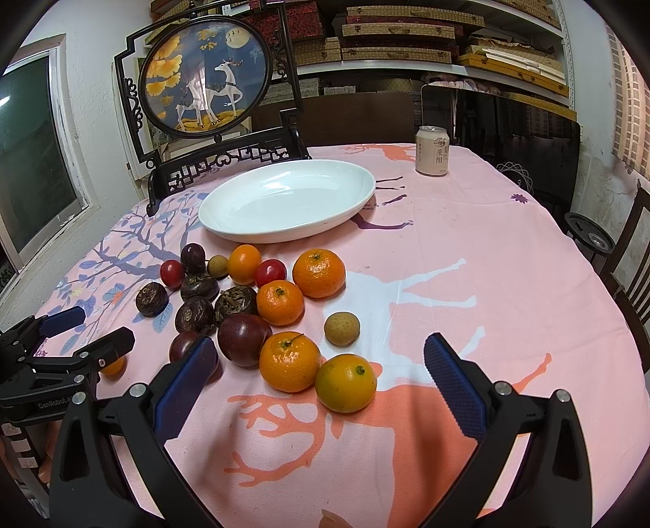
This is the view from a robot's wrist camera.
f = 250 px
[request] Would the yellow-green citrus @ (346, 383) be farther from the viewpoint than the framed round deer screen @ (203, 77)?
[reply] no
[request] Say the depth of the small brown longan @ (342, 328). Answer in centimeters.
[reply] Maybe 16.9 centimeters.
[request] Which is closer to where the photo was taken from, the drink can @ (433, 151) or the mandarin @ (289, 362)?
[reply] The mandarin is nearer.
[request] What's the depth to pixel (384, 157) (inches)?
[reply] I'd say 20.6 inches.
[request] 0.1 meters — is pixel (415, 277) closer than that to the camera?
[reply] no
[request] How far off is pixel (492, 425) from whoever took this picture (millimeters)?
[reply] Pixel (492, 425) sits about 47 millimeters away.
